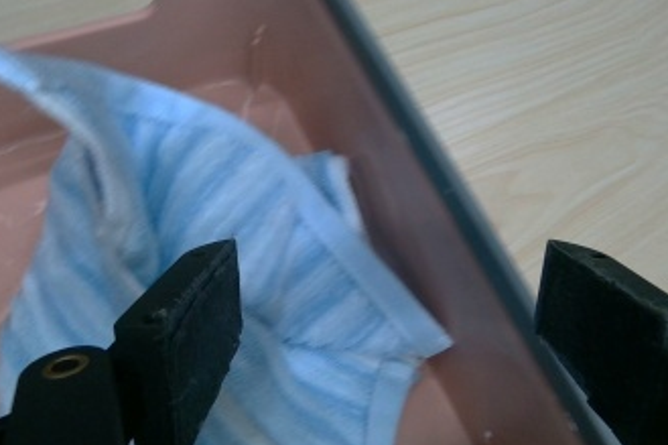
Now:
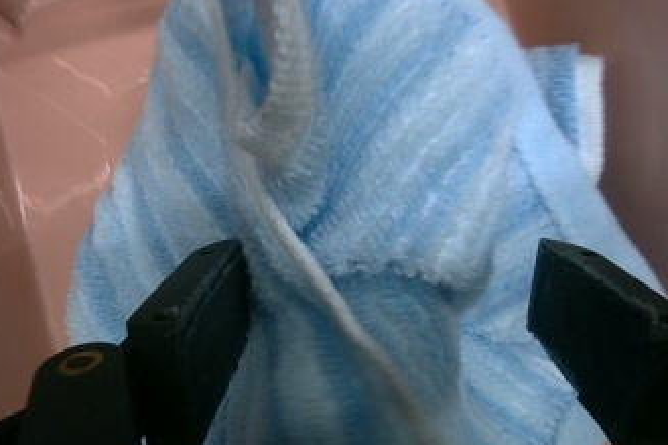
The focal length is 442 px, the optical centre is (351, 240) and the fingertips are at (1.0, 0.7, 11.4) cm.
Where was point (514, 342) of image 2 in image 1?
[324, 344]
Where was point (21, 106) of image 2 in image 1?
out of view
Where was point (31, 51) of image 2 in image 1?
out of view
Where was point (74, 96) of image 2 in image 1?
out of view
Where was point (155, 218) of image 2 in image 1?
[56, 302]
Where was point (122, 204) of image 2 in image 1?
[31, 298]
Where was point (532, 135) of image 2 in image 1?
[310, 208]
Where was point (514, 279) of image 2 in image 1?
[318, 302]
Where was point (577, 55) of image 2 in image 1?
[330, 157]
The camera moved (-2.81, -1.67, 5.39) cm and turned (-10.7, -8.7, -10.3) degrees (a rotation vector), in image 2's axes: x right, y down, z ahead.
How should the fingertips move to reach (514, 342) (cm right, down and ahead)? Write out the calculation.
Same point in image 1: (324, 344)
Lens distortion: small
Corrected for the turn = (324, 344) rotated by (10.7, 8.7, 10.3) degrees = (381, 260)
Parallax in x = 381 - 514 = -133 px
Pixels from centre = 381 - 351 = 30 px
Depth = (focal length · move right - pixels from centre · move ahead) / parallax = (442 · (-2.81) - 30 · 5.39) / (-133) = (-1242.02 - 161.7) / (-133) = -1403.72 / (-133) = 10.6 cm
Right of the camera = (x - centre x) · depth / focal length = (514 - 351) · 10.6 / 442 = 3.9 cm
Down from the camera = (y - centre y) · depth / focal length = (342 - 240) · 10.6 / 442 = 2.4 cm
Offset = (right, down, depth) - fingertips = (3.9, 2.4, 10.6) - (1.0, 0.7, 11.4) = (2.9, 1.7, -0.8) cm
Is that point where the fingertips would close? maybe
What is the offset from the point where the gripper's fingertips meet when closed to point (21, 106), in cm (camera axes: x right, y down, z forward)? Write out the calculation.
Same point in image 1: out of view, so can't triangulate
Estimated depth ≈ 14.7 cm
Right of the camera = (x - centre x) · depth / focal length = (21 - 351) · 14.7 / 442 = -11.0 cm
Down from the camera = (y - centre y) · depth / focal length = (106 - 240) · 14.7 / 442 = -4.5 cm
Offset = (right, down, depth) - fingertips = (-11.0, -4.5, 14.7) - (1.0, 0.7, 11.4) = (-12.0, -5.2, 3.3) cm
Is that point where the fingertips would close? no
